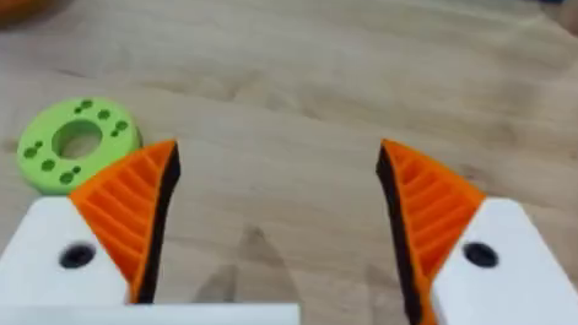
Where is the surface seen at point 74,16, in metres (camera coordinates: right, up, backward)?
(-0.141, 0.096, -0.284)

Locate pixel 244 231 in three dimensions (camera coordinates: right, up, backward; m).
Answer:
(-0.022, -0.033, -0.219)

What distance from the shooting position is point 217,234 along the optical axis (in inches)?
8.51

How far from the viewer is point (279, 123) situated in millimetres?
258

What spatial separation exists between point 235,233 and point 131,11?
174 mm

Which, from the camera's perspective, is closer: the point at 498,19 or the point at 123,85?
the point at 123,85

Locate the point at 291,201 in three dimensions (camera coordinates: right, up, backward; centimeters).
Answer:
(0.1, -2.0, -23.1)

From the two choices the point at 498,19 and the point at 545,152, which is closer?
the point at 545,152

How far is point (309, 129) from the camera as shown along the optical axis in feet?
0.847

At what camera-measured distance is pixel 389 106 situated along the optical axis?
0.904ft

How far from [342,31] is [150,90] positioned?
13.5 cm

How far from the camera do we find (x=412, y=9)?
0.322 metres

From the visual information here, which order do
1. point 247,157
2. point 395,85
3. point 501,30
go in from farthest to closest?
1. point 501,30
2. point 395,85
3. point 247,157

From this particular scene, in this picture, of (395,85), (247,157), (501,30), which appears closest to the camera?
(247,157)

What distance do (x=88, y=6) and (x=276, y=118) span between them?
0.504ft

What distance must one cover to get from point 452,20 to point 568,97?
0.299ft

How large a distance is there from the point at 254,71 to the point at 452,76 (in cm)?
12.9

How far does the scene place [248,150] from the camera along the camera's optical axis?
245mm

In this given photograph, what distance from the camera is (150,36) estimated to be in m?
0.282

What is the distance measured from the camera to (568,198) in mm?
252

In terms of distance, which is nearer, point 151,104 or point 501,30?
point 151,104

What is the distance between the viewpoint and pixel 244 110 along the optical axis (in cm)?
26.0
